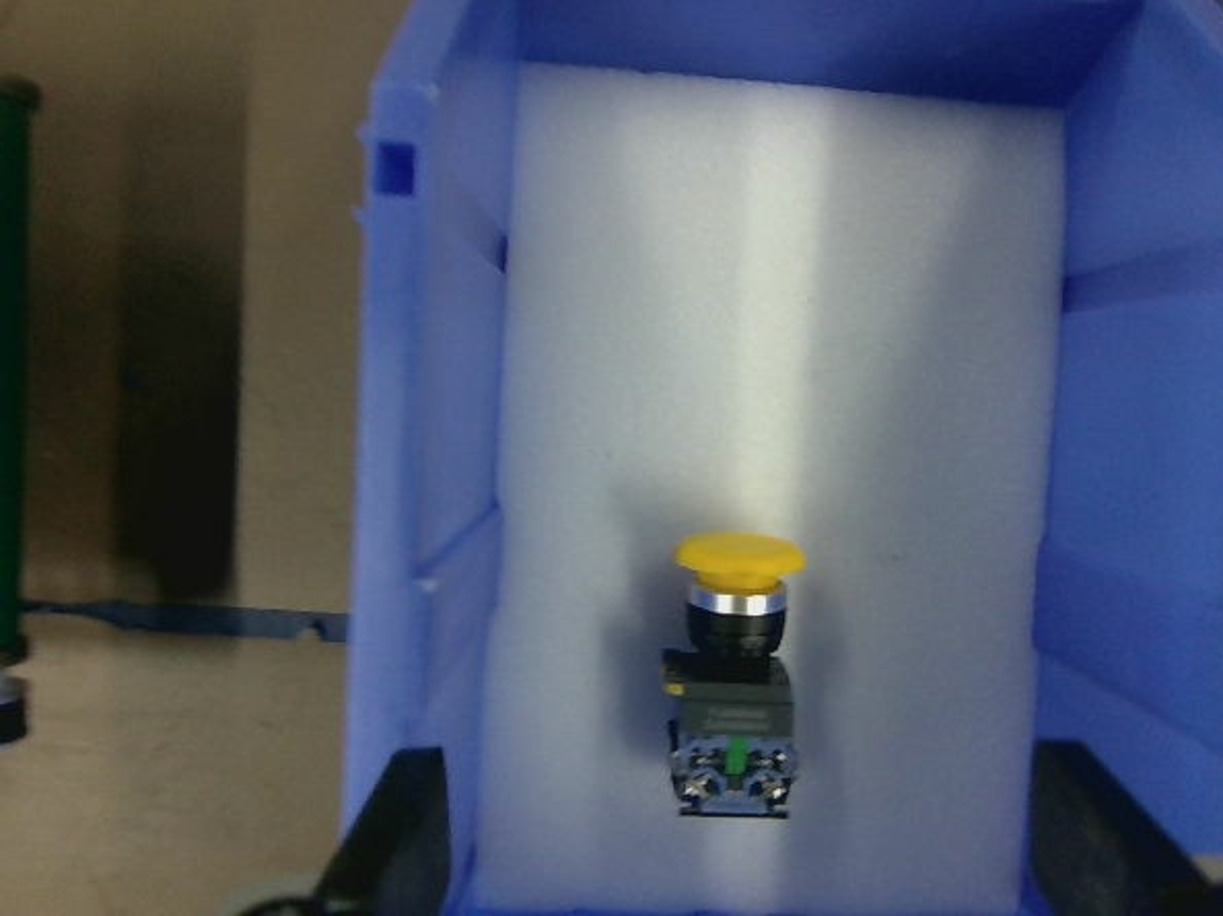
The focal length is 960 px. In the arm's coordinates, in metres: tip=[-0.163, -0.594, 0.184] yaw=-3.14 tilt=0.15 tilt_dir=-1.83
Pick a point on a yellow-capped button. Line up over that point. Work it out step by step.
Yellow-capped button: at (729, 560)
Going straight down, the gripper lands at: (689, 631)
Gap right in the image ~ 0.013 m
Gap up in the image ~ 0.020 m
Image right, in the arm's axes = (cos(yaw), sin(yaw)) = (cos(-3.14), sin(-3.14)) = (-1.000, -0.002)
Image up, in the arm's axes = (-sin(yaw), cos(yaw)) = (0.002, -1.000)
Move = gap right * image right + gap up * image up = 0.013 * (-1.000, -0.002) + 0.020 * (0.002, -1.000) = (-0.013, -0.020) m
Goal = tip + move = (-0.163, -0.594) + (-0.013, -0.020) = (-0.176, -0.614) m
Distance to move = sqrt((-0.013)**2 + (-0.020)**2) = 0.024 m
Lined up to begin with (within 0.02 m)? 0.024 >= 0.02, so no
